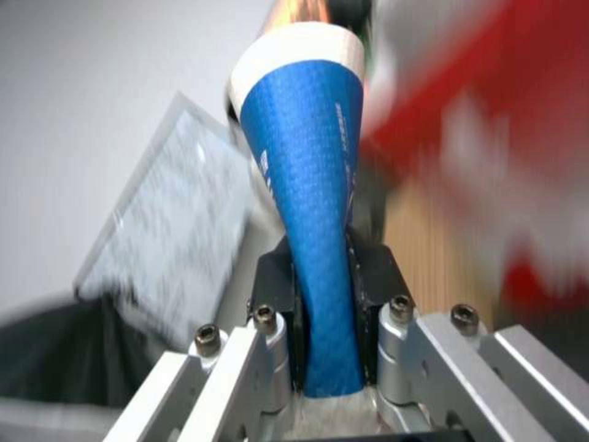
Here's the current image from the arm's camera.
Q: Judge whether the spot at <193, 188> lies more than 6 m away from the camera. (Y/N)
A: N
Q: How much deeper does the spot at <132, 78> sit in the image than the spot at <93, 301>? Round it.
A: 1.7 m
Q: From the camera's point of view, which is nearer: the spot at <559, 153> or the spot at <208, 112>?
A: the spot at <559, 153>
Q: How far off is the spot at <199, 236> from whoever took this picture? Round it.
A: 2.4 m
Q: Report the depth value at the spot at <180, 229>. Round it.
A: 2.3 m
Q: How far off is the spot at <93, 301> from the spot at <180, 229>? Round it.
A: 1.4 m
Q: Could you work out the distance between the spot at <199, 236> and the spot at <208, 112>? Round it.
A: 1.0 m
